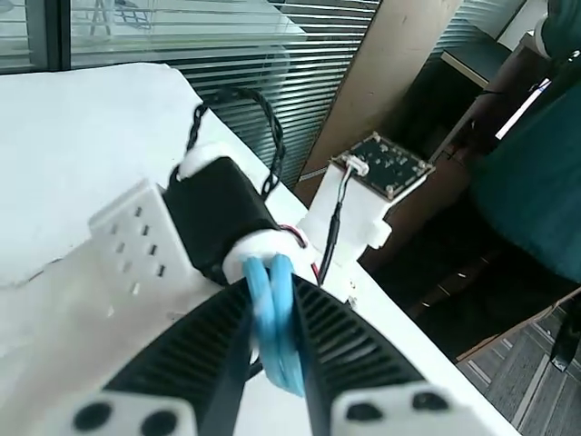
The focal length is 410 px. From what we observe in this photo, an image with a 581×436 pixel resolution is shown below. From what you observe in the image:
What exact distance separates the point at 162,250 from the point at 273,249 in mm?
44

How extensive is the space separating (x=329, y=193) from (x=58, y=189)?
1.271 ft

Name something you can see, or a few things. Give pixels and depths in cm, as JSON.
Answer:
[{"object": "pouch", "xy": [277, 349], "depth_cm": 12.2}]

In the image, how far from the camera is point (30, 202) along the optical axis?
18.78 inches

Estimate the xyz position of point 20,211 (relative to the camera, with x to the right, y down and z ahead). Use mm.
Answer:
(-316, -7, 465)

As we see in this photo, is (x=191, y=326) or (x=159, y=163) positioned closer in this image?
(x=191, y=326)

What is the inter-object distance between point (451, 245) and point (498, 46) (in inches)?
44.08

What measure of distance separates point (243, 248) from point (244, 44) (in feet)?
2.708

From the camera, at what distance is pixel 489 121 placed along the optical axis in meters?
1.125

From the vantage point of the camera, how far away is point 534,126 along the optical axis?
86.8cm

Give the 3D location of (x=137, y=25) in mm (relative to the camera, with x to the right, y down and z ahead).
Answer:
(-278, -331, 707)

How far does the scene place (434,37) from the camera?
4.265 feet

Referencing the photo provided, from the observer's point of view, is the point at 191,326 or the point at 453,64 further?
the point at 453,64

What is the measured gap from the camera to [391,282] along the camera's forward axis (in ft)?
4.301

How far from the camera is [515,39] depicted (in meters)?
1.693

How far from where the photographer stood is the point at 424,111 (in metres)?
1.736

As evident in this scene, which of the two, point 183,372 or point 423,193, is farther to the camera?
point 423,193

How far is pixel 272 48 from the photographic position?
0.932m
